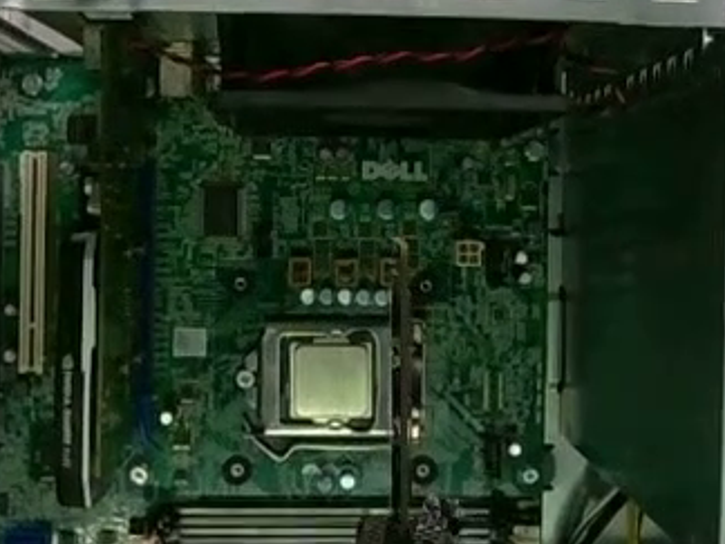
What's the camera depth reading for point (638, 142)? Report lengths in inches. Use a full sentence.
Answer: Point (638, 142) sits 11.2 inches from the camera.
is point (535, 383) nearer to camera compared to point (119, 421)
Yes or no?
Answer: no
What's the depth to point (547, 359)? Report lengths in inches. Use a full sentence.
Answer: Seen from the camera, point (547, 359) lies at a depth of 14.5 inches.
